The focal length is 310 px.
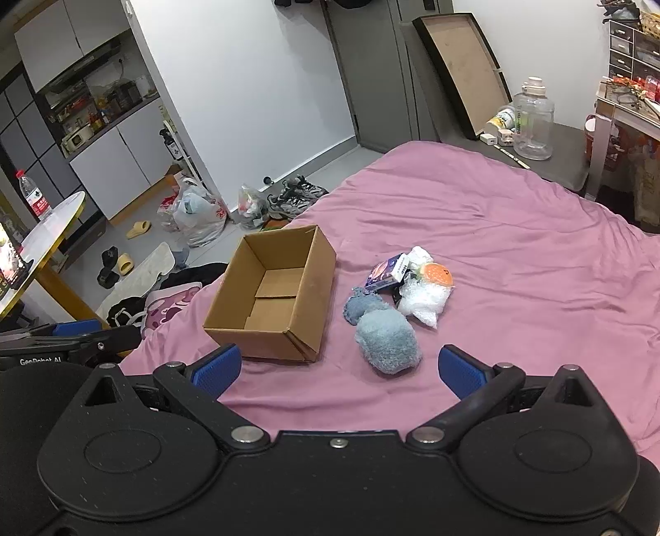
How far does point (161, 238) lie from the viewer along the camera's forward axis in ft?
5.561

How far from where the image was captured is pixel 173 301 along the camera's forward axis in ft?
3.769

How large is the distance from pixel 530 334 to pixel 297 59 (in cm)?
159.4

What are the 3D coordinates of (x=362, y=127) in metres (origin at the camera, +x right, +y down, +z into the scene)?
(0.146, -0.882, 1.712)

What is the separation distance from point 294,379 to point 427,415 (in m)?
0.200

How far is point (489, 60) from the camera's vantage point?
81.7 centimetres

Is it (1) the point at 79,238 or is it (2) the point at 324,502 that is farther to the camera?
(1) the point at 79,238

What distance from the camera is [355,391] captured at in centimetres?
39.4

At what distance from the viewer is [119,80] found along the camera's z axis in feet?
5.819

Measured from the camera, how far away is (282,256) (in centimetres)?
56.2

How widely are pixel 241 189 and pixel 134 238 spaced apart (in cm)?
109.0

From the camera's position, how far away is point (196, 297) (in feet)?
1.966

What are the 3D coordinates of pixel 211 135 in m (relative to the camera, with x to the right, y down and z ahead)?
(-0.602, -0.657, 1.267)

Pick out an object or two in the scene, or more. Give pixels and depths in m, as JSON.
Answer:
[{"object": "blue plush", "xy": [387, 346], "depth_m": 0.356}]

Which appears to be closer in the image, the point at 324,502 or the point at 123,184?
the point at 324,502

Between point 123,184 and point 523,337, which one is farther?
point 123,184

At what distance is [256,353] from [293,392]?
0.081 meters

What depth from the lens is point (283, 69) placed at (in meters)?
1.298
